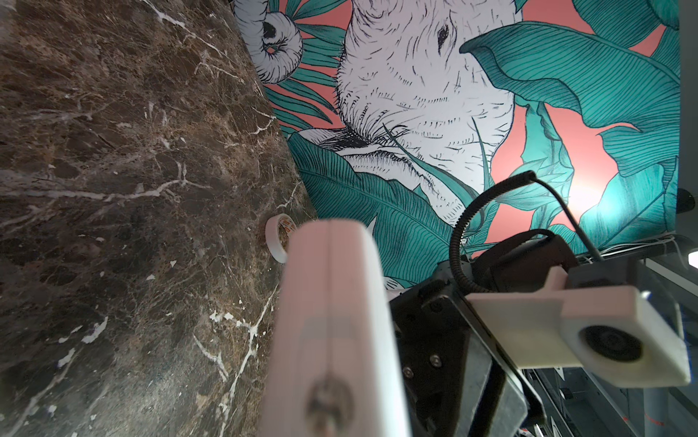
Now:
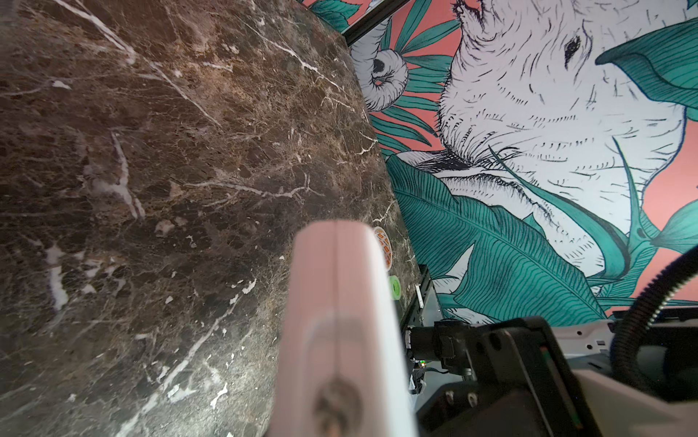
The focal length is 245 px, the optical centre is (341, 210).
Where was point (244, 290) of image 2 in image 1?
[87, 338]
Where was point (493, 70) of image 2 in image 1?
[383, 49]
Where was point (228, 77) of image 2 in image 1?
[7, 18]
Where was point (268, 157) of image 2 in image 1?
[111, 145]
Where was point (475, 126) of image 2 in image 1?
[370, 104]
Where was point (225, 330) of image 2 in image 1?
[53, 407]
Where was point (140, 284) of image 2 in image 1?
out of view
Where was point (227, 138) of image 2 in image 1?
[18, 119]
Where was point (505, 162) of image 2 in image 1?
[397, 139]
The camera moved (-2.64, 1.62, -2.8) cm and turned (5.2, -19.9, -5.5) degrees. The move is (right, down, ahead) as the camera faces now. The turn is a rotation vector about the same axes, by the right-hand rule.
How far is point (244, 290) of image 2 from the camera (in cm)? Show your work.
In image 1: (87, 338)
Lens distortion: small, but non-square pixels can throw off triangulation
Depth: about 27.0 cm
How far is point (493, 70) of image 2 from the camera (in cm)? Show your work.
In image 1: (383, 49)
Lens distortion: small, but non-square pixels can throw off triangulation
Depth: about 62.7 cm
